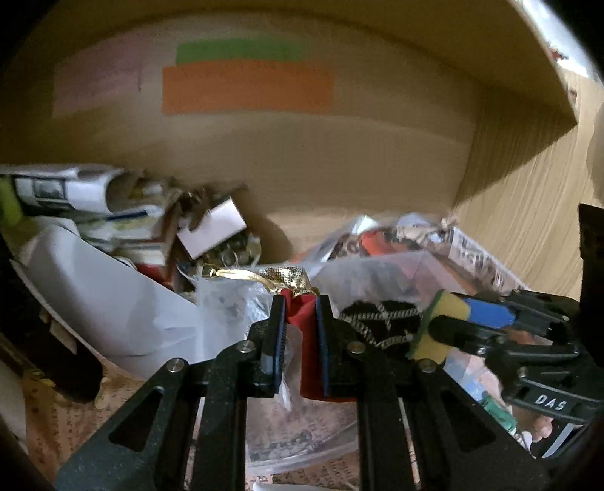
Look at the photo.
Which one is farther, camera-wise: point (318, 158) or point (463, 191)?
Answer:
point (463, 191)
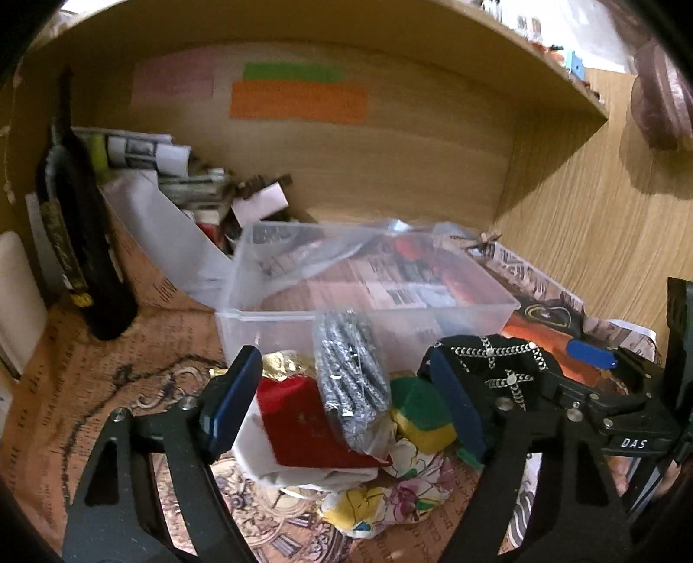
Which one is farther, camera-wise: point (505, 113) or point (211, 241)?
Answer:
point (505, 113)
